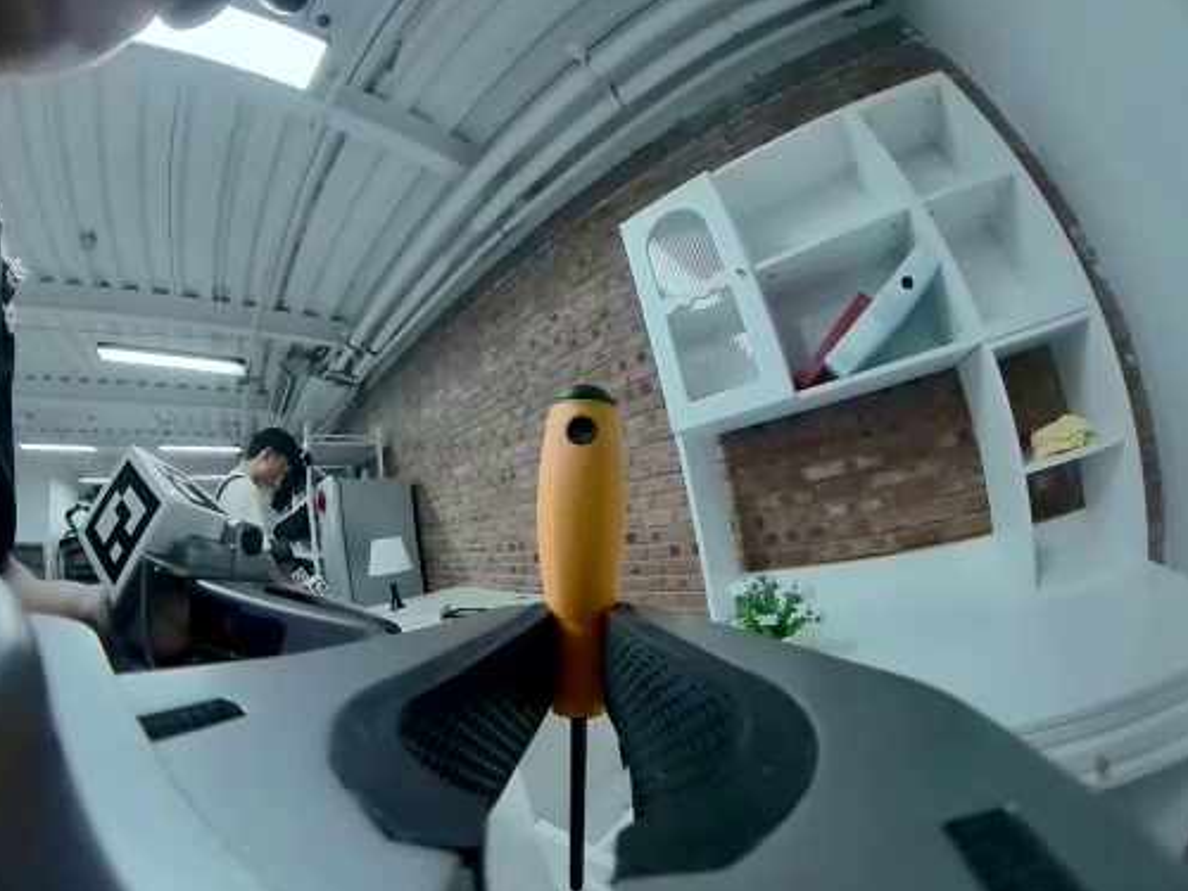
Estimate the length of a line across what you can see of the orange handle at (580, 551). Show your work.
Actual span ~ 2.4 cm
Opposite edges: (540, 550), (621, 554)
Apparent span = sqrt((621 - 540)**2 + (554 - 550)**2) = 81 px
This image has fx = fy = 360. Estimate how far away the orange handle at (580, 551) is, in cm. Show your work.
Depth = focal length * actual span / apparent span = 360 * 2.4 / 81 = 10.7 cm
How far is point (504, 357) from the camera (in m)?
1.84
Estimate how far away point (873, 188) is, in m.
0.67
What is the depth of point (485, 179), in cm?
132.8
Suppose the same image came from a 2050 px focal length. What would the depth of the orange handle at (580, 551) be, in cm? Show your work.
Depth = focal length * actual span / apparent span = 2050 * 2.4 / 81 = 60.7 cm
